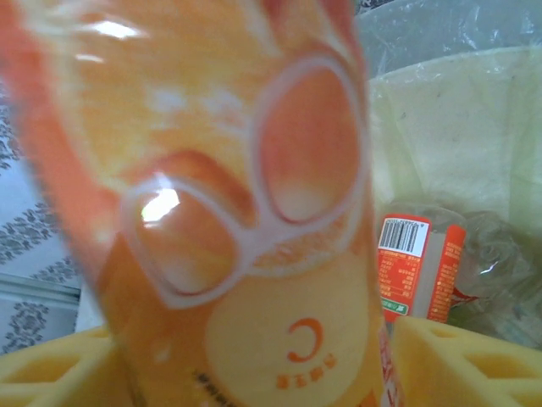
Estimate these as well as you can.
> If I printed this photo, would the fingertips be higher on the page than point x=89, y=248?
no
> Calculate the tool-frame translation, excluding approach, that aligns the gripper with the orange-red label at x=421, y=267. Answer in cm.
right by 10.2 cm; down by 6.2 cm
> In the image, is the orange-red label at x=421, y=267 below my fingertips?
no
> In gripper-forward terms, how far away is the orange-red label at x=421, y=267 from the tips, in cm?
11.6 cm
